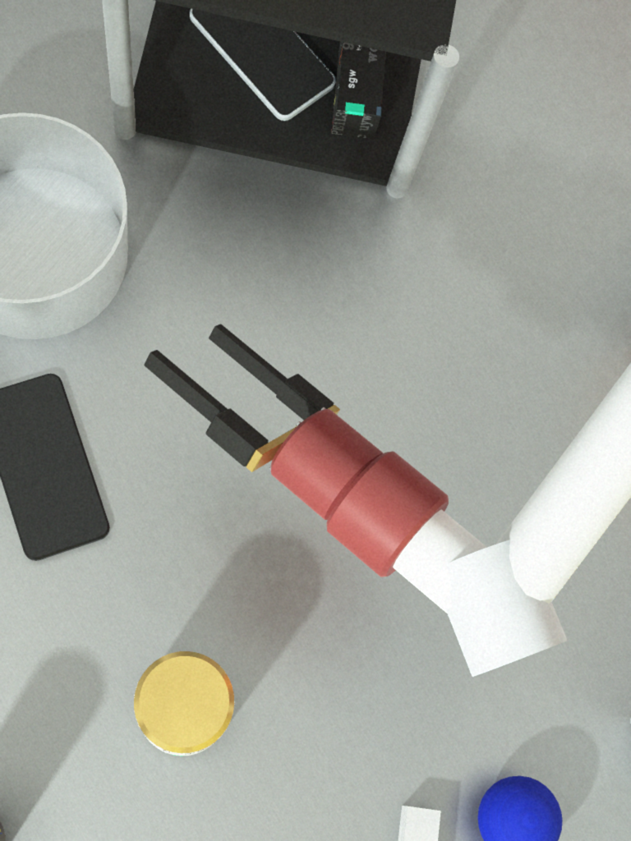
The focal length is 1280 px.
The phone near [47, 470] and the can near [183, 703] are 0.252 m apart.
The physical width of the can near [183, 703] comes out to 0.074 m.
